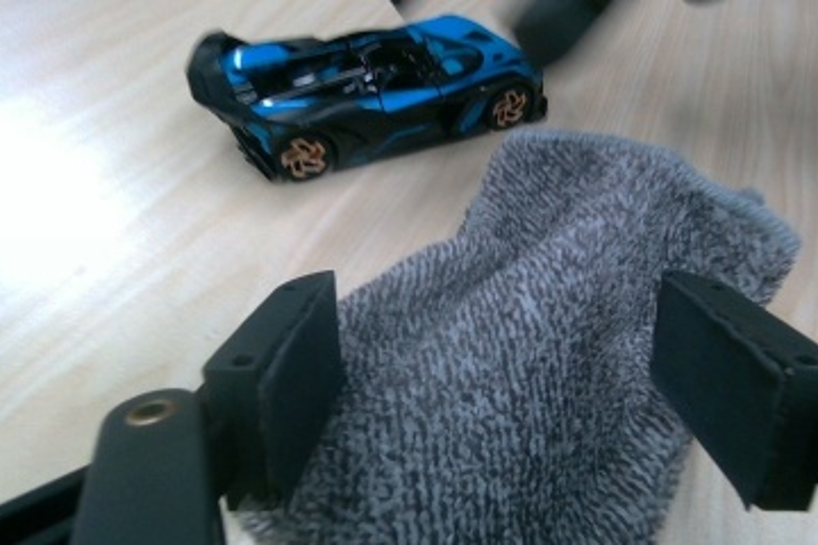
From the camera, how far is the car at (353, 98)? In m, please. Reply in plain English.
0.190 metres or so.
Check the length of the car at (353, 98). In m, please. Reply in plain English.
close to 0.134 metres
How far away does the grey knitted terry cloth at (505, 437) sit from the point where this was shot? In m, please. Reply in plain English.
The grey knitted terry cloth at (505, 437) sits about 0.094 metres away.
